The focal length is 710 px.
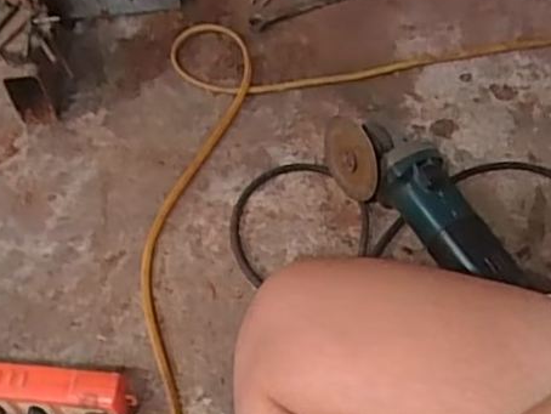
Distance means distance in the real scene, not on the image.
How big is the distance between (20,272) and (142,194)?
151 mm

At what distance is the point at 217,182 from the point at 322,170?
0.394ft

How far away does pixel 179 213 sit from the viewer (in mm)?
792

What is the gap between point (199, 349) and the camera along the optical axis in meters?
0.72

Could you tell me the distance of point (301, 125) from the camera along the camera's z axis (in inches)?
33.24

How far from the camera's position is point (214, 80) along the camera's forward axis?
2.874 feet

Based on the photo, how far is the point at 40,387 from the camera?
25.11 inches

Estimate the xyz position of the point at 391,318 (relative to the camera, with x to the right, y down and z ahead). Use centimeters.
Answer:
(8.4, 8.1, 50.6)

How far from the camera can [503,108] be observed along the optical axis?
0.84 m

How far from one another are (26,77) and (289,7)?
1.130 feet

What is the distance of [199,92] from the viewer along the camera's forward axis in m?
0.87

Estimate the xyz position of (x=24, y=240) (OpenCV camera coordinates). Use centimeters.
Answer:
(-26.7, 3.7, 77.4)

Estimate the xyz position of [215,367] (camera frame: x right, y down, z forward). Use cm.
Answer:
(-5.9, 15.9, 70.6)

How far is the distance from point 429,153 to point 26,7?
0.46 metres

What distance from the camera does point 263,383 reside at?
0.53 meters

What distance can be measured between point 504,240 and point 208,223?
0.32 meters

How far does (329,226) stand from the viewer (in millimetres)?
783
